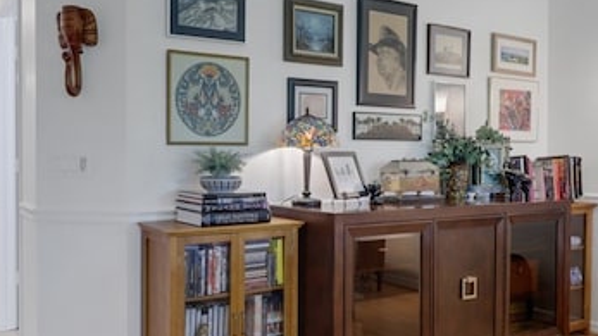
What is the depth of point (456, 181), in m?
3.04
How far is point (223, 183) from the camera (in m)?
2.50
